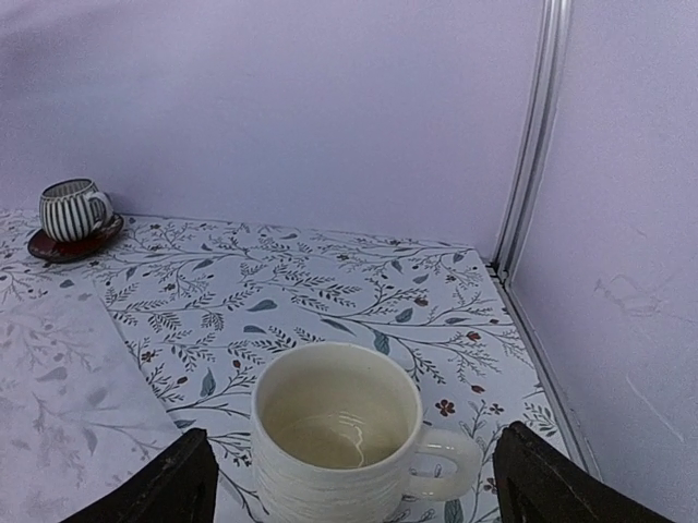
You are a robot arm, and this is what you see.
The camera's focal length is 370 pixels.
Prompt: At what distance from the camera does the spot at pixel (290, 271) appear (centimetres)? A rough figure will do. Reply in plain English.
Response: Relative to the camera, the spot at pixel (290, 271) sits at a depth of 45 centimetres.

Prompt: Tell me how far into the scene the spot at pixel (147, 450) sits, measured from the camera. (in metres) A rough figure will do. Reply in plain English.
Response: The spot at pixel (147, 450) has a depth from the camera of 0.21 metres.

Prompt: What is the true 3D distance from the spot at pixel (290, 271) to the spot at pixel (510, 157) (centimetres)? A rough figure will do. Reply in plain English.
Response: The estimated distance from the spot at pixel (510, 157) to the spot at pixel (290, 271) is 34 centimetres.

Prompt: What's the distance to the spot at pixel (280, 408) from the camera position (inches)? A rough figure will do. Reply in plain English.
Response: From the lens, the spot at pixel (280, 408) is about 8 inches away.

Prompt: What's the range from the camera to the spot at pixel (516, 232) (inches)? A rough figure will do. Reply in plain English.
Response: The spot at pixel (516, 232) appears at a camera distance of 20 inches.

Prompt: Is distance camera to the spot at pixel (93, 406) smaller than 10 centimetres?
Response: No

